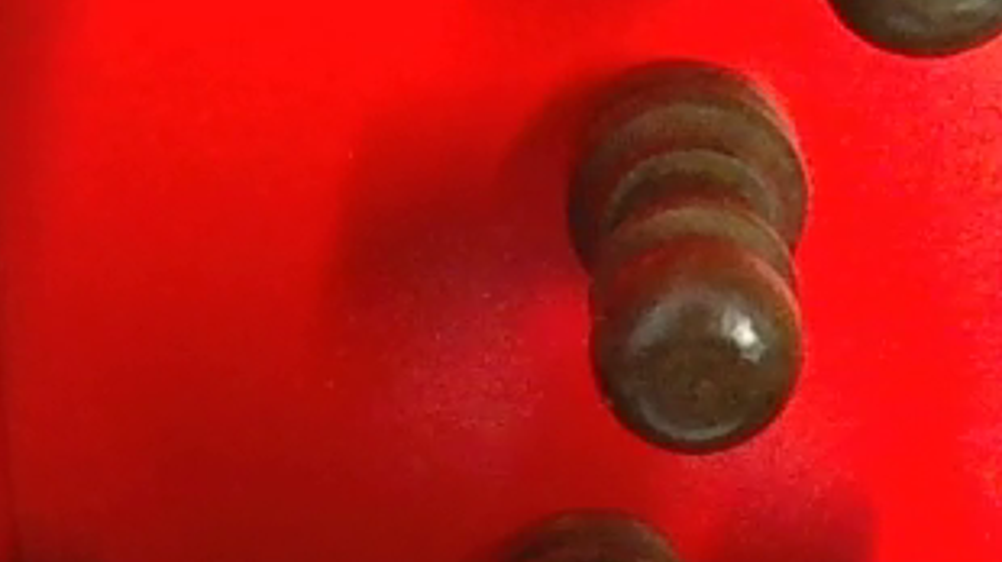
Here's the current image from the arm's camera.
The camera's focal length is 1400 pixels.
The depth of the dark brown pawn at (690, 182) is 8 cm.
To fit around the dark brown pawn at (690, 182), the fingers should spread 1 cm.
